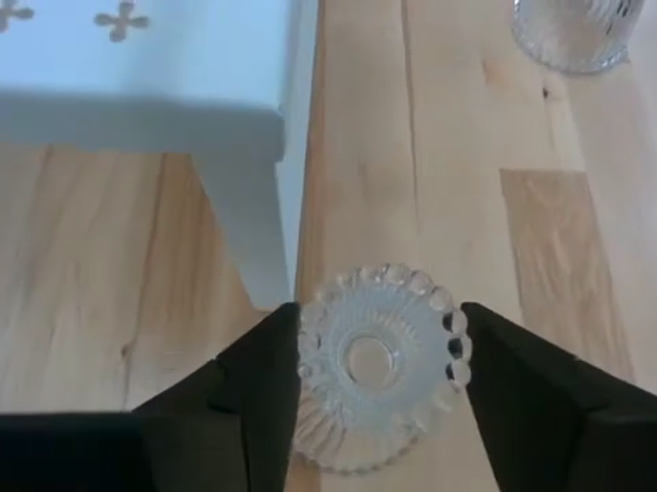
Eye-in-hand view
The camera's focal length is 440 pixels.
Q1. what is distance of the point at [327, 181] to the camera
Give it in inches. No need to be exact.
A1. Approximately 8 inches

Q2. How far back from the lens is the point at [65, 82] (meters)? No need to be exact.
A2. Approximately 0.06 meters

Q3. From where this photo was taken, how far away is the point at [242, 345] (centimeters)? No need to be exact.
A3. Approximately 8 centimeters

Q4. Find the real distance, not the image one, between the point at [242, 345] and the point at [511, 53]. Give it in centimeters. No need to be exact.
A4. Approximately 26 centimeters

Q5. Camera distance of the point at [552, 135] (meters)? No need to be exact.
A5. Approximately 0.23 meters

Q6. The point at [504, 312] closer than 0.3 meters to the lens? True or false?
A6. True

